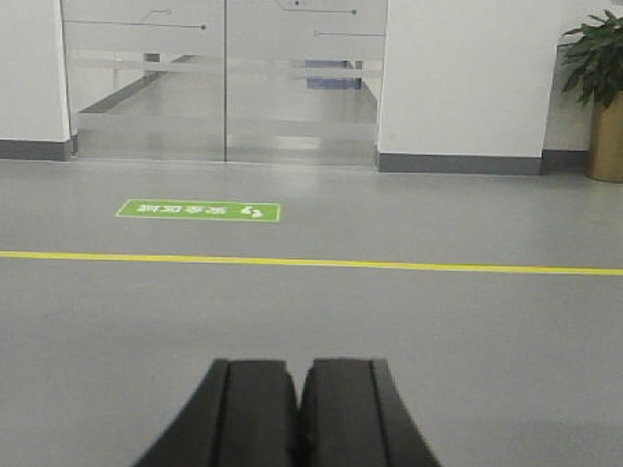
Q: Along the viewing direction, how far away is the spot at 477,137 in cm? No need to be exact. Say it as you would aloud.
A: Three hundred ninety-two centimetres
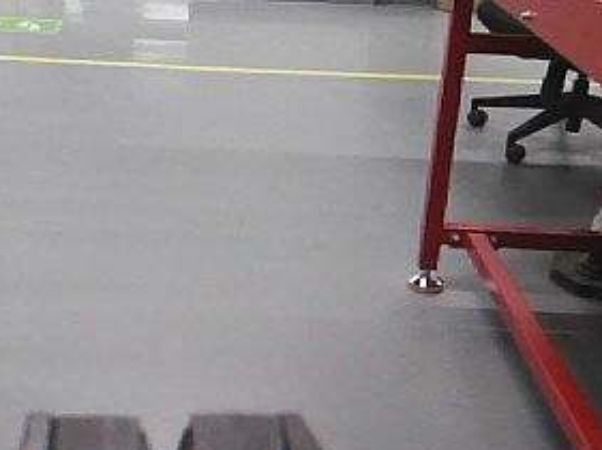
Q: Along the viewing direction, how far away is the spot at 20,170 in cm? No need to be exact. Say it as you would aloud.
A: Two hundred eighty-one centimetres
